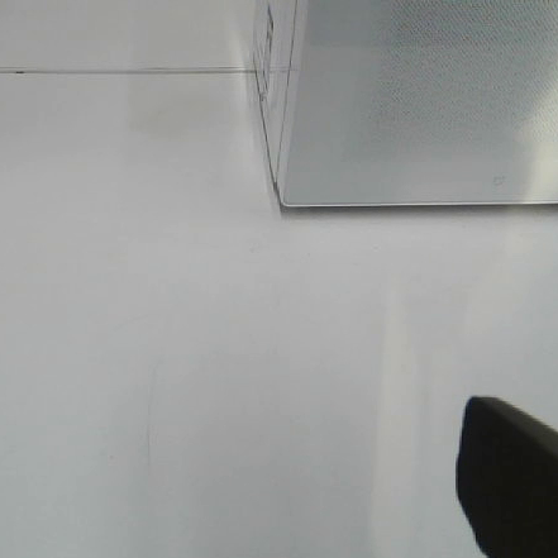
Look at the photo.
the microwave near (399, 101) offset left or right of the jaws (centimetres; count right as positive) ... 14
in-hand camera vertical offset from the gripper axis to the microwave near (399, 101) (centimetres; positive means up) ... 3
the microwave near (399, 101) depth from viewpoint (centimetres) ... 45
